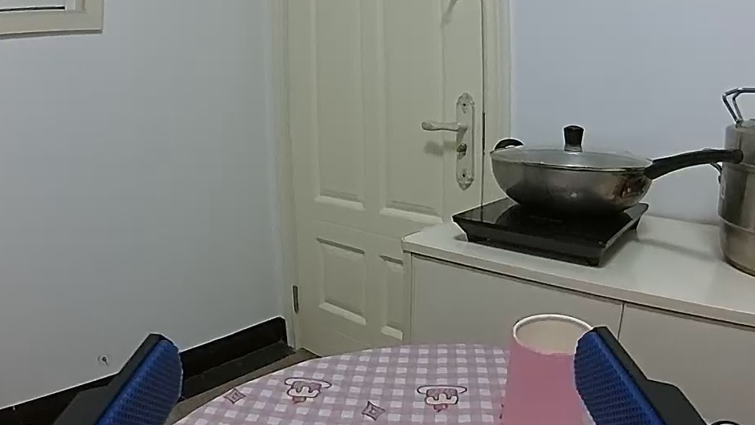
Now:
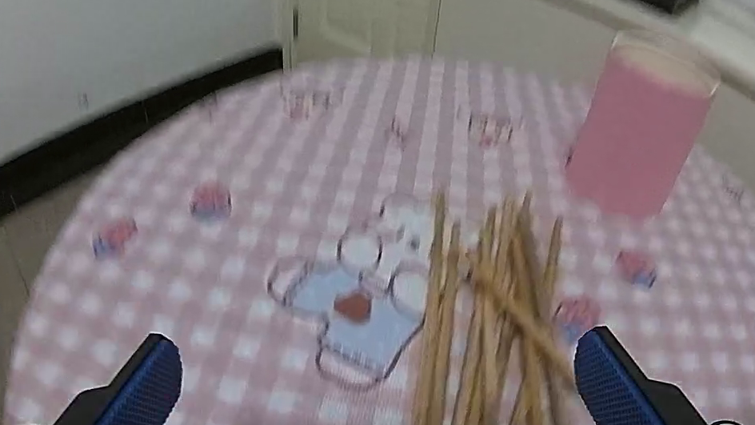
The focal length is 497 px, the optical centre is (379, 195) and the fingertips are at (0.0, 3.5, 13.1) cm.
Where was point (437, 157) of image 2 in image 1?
out of view
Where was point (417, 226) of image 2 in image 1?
out of view
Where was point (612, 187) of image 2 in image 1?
out of view
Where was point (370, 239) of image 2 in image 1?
out of view
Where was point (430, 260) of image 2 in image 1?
out of view
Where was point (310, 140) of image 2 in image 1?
[308, 419]
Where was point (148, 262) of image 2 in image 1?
out of view
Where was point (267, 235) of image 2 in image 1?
out of view
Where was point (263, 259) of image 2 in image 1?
out of view
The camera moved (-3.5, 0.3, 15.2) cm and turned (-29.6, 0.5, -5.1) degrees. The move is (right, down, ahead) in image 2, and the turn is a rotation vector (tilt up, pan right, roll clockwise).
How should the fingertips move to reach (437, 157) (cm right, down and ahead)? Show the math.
Match in image 1: out of view, so can't triangulate
Depth ≈ 35.6 cm
Right of the camera = (x - centre x) * depth / focal length = (437 - 379) * 35.6 / 497 = 4.2 cm
Down from the camera = (y - centre y) * depth / focal length = (157 - 195) * 35.6 / 497 = -2.7 cm
Offset = (right, down, depth) - fingertips = (4.2, -2.7, 35.6) - (0.0, 3.5, 13.1) = (4.2, -6.2, 22.5) cm
Between the fingers? no
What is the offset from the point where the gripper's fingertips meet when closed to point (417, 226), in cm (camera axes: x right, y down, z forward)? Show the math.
Match in image 1: out of view, so can't triangulate
Depth ≈ 30.0 cm
Right of the camera = (x - centre x) * depth / focal length = (417 - 379) * 30.0 / 497 = 2.3 cm
Down from the camera = (y - centre y) * depth / focal length = (226 - 195) * 30.0 / 497 = 1.9 cm
Offset = (right, down, depth) - fingertips = (2.3, 1.9, 30.0) - (0.0, 3.5, 13.1) = (2.3, -1.6, 16.9) cm
Between the fingers? no
